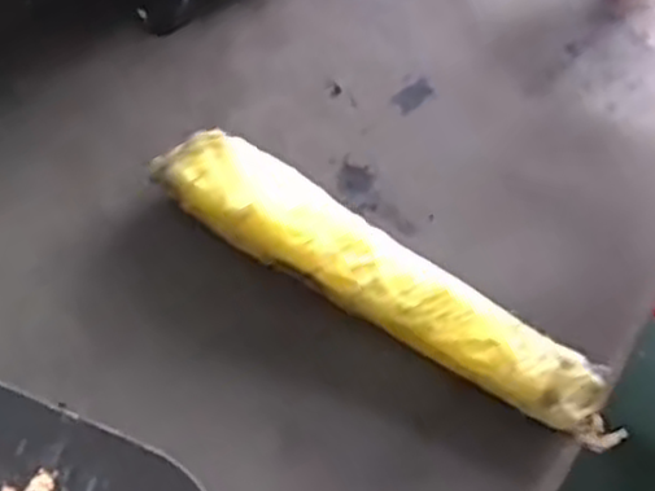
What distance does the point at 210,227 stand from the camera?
47.6 cm

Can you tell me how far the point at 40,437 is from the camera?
17.05 inches

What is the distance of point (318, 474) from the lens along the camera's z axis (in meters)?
0.440

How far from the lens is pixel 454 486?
450mm

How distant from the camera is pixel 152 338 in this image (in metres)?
0.456

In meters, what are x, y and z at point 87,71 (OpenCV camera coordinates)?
(-0.135, -0.098, 0.519)

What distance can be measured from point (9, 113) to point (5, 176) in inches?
1.55

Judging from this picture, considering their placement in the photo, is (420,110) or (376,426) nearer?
(376,426)

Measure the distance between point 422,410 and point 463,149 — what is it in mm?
155

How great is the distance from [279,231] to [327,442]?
0.105 metres

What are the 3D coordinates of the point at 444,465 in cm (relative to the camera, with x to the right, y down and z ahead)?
(5.6, 10.7, 45.4)

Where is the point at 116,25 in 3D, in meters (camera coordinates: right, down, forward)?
(-0.120, -0.125, 0.523)

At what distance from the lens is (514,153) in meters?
0.532

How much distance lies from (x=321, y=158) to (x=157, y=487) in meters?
0.199

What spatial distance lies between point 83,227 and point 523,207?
0.780 ft

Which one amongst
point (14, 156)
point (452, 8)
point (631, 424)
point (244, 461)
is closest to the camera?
point (244, 461)

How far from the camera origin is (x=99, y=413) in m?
0.438

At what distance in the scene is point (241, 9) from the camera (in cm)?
54.8

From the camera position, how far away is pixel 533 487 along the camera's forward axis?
0.453 metres

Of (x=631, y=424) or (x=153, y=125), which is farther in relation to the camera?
(x=631, y=424)

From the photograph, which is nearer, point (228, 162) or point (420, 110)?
point (228, 162)

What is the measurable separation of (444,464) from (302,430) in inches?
2.79

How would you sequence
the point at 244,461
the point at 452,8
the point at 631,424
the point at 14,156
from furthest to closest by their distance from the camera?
the point at 631,424, the point at 452,8, the point at 14,156, the point at 244,461
